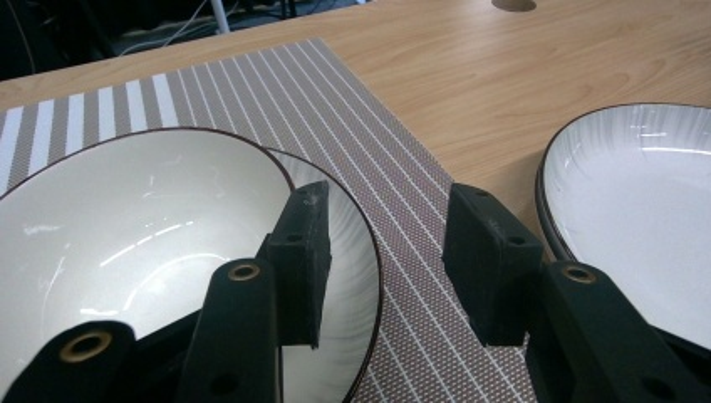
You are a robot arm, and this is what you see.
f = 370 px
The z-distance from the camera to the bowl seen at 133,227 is 16.1 cm.
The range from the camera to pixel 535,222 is 21.1 cm.
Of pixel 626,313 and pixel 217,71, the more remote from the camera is pixel 217,71.
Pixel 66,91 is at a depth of 31.7 cm.
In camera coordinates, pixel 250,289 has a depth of 6.5 cm.
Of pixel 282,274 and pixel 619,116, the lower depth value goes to pixel 282,274.
